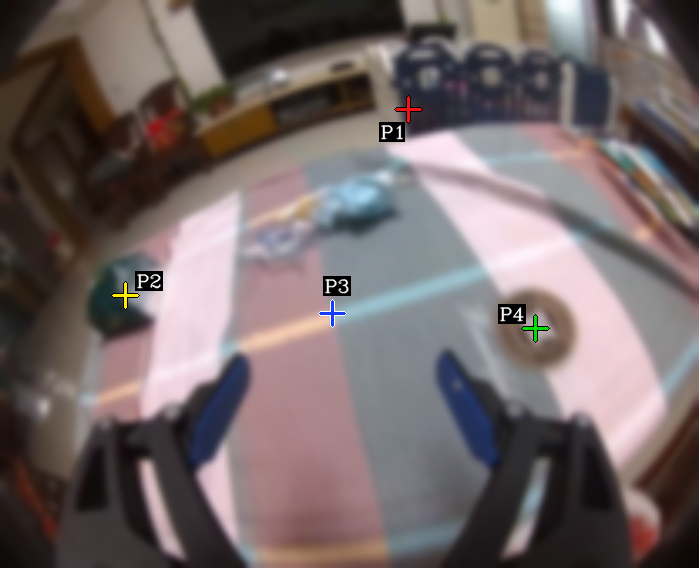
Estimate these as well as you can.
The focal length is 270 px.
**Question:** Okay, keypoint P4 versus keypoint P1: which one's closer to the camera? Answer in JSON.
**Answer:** {"value": "keypoint P4"}

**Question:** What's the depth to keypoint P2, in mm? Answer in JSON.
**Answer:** {"value_mm": 272}

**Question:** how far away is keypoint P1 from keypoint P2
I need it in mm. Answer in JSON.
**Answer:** {"value_mm": 1394}

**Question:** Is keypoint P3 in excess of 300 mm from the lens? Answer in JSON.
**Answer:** {"value": false}

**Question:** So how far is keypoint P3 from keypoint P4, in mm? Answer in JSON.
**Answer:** {"value_mm": 188}

